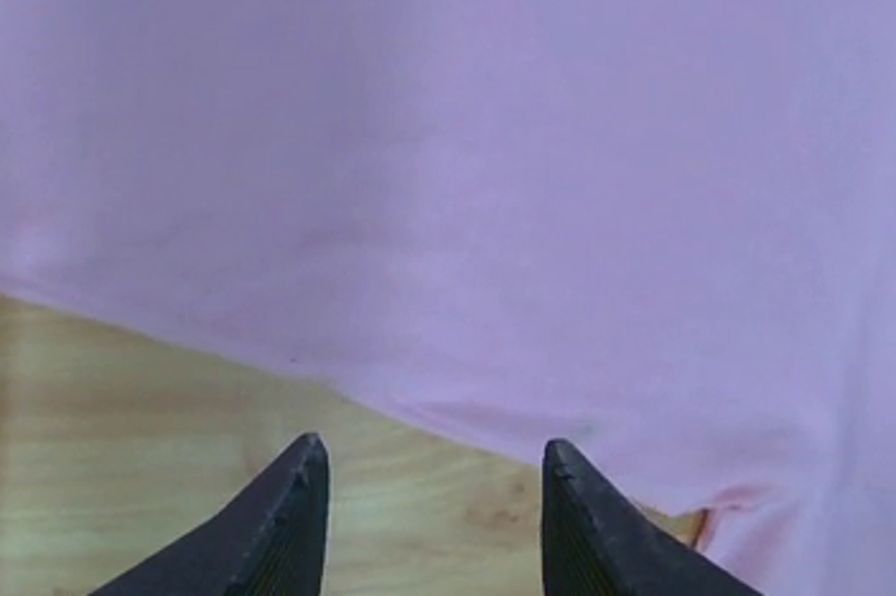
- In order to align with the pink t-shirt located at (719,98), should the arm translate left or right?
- Right
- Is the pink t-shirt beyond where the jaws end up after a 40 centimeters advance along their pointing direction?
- Nope
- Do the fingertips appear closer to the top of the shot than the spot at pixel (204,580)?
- Yep
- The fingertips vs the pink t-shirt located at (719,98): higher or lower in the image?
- Lower
